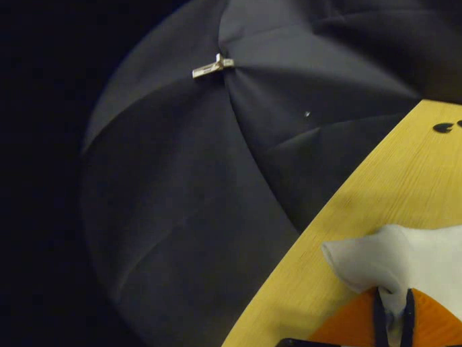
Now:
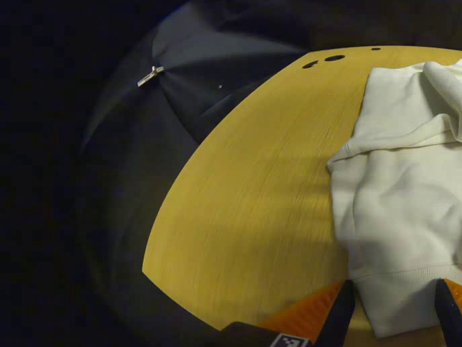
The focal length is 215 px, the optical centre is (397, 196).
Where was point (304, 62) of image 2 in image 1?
[430, 118]
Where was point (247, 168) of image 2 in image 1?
hidden
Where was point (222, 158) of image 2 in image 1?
hidden
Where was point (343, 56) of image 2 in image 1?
out of view
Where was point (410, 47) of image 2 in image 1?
out of view
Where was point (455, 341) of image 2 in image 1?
on the gripper
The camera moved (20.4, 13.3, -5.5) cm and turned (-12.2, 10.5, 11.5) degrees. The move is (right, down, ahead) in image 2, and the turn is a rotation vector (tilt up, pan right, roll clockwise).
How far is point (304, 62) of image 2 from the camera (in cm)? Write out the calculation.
Same point in image 1: (430, 118)
Lens distortion: too large to triangulate
Estimated depth ≈ 44.5 cm
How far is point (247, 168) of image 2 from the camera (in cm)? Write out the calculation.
Same point in image 1: hidden, so can't triangulate
Estimated depth ≈ 21.3 cm
